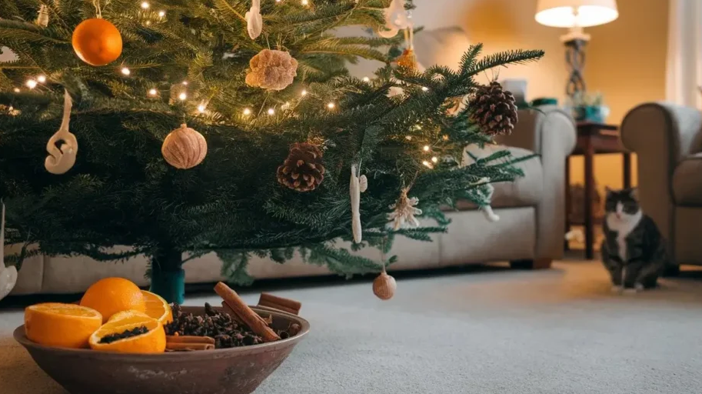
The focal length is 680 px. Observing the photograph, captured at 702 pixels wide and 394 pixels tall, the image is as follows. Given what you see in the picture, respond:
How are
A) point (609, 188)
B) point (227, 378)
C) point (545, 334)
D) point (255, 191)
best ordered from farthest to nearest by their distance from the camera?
1. point (609, 188)
2. point (545, 334)
3. point (255, 191)
4. point (227, 378)

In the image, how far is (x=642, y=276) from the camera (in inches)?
80.0

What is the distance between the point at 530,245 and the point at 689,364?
4.35ft

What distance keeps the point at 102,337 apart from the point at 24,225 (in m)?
0.24

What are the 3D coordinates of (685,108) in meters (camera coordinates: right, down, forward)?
(1.19, -0.31, 2.40)

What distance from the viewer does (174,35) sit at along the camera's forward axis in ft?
3.07

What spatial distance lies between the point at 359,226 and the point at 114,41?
1.26 feet

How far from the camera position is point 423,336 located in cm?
135

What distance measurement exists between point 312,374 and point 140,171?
406mm

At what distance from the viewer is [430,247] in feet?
7.31

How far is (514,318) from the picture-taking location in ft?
5.08

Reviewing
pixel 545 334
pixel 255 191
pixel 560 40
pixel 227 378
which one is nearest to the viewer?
pixel 227 378

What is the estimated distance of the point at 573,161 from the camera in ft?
12.7

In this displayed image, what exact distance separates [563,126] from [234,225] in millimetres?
1847

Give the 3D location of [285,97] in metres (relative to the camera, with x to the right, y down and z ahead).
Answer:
(-0.10, -0.16, 1.08)

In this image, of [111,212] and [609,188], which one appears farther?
[609,188]

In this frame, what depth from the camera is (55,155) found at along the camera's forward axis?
30.5 inches

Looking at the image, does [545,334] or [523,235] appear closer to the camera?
[545,334]

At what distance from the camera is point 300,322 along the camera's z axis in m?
1.01

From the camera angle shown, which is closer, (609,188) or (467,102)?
(467,102)

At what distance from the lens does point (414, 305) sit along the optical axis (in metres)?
1.72

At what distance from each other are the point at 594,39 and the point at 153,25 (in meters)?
3.44

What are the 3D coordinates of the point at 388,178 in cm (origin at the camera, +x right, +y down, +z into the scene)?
(6, -3, 110)
